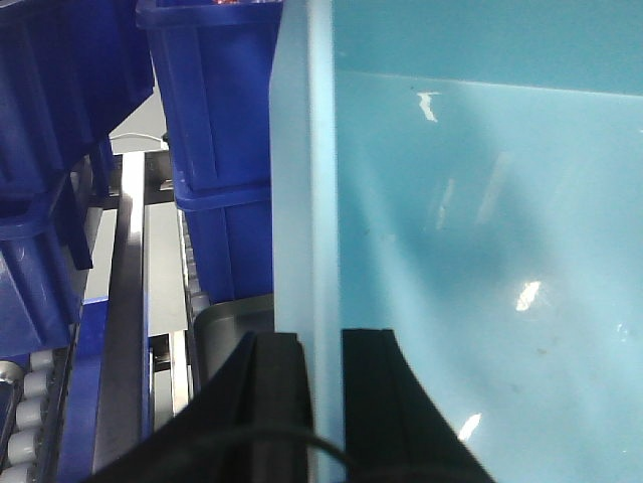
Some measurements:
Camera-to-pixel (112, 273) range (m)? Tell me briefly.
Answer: 0.592 m from the camera.
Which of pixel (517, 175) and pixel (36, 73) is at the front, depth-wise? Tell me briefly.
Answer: Pixel (517, 175) is closer to the camera.
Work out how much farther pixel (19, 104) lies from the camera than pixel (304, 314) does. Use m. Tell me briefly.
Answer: 0.304 m, approximately.
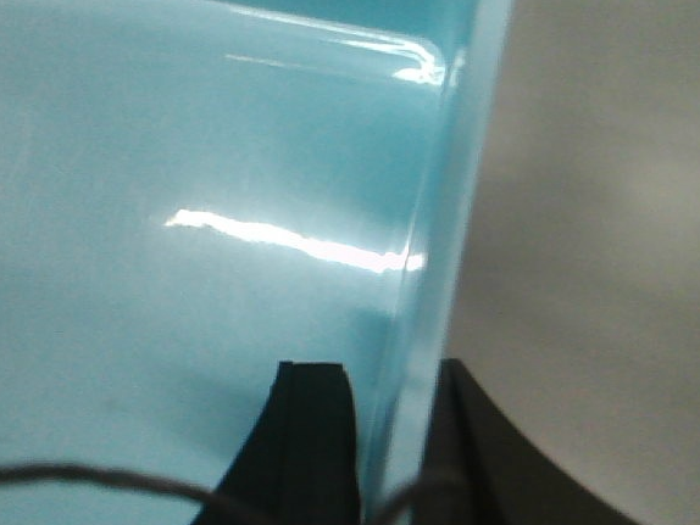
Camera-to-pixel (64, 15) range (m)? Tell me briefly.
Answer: 0.198 m from the camera.
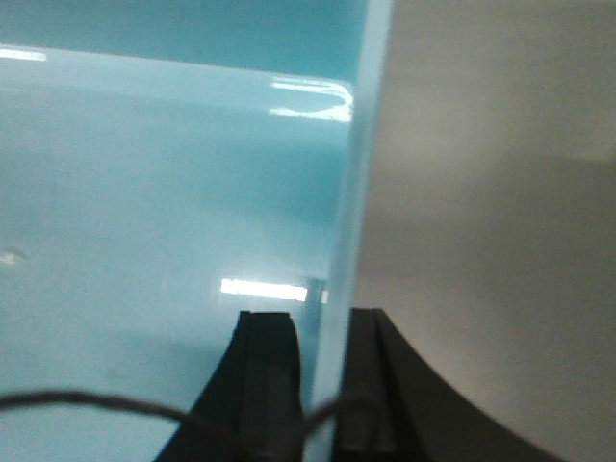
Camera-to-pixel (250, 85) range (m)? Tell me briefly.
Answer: 0.203 m from the camera.
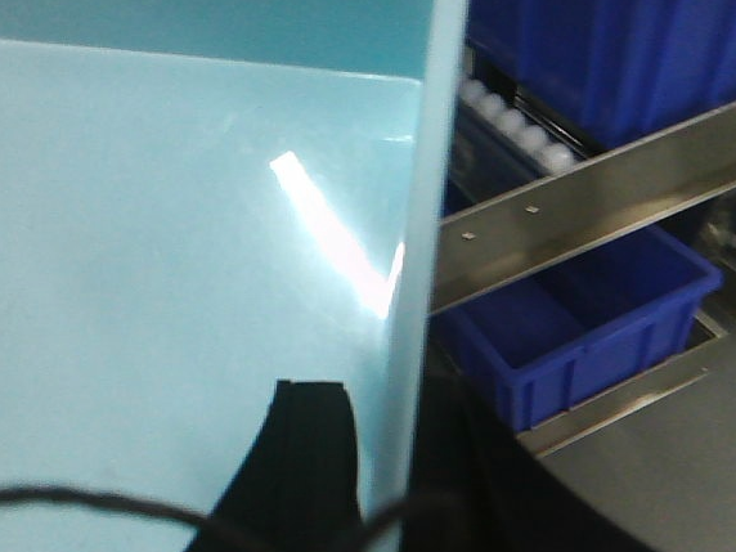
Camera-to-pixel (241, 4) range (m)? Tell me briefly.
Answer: 0.198 m from the camera.
